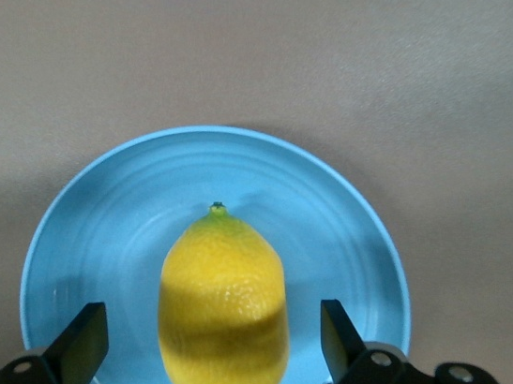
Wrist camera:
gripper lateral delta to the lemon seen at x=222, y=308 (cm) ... right: 0.4
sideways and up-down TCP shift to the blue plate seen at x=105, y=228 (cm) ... left: 6.1; up: 2.7
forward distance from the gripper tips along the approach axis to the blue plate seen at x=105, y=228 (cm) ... 3.5
